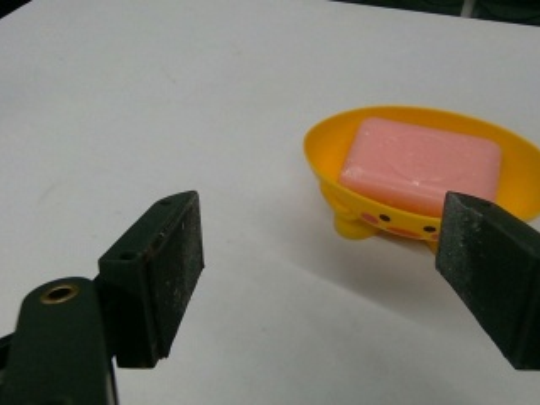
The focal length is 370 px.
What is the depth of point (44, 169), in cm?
30.0
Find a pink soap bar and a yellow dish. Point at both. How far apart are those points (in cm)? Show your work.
Pink soap bar: at (410, 162), depth ≈ 18.7 cm
Yellow dish: at (532, 184), depth ≈ 18.3 cm
Gap across the image ≈ 6.1 cm
Depth gap = 18.7 - 18.3 = 0.4 cm
Total distance = √(gap across the image² + depth gap²) = √(6.1² + 0.4²) = 6.1 cm
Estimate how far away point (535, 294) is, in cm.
6.8
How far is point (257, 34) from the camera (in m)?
0.383
